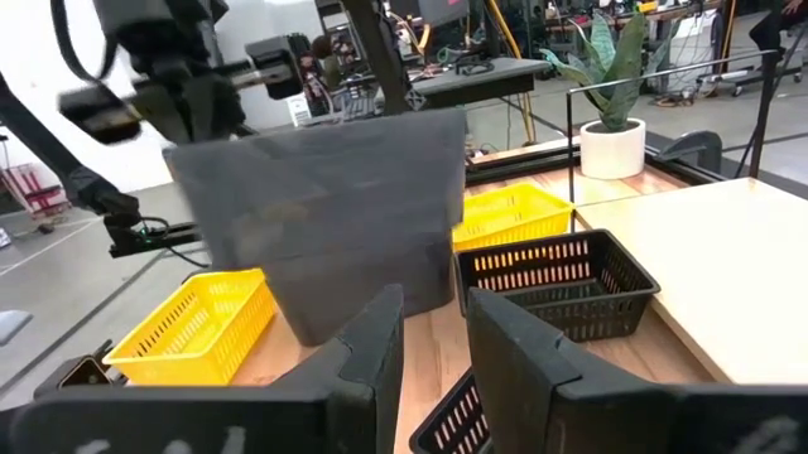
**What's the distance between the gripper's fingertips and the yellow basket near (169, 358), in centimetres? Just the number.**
35

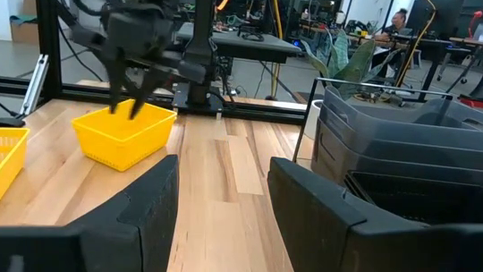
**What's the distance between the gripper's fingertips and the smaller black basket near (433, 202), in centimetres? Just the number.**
34

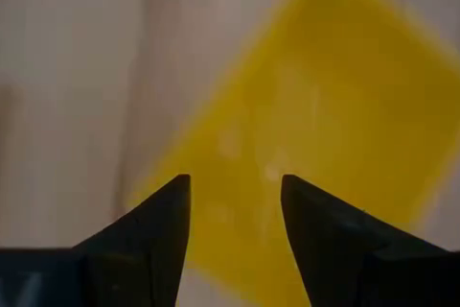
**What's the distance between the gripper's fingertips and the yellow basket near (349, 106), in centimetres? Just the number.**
17

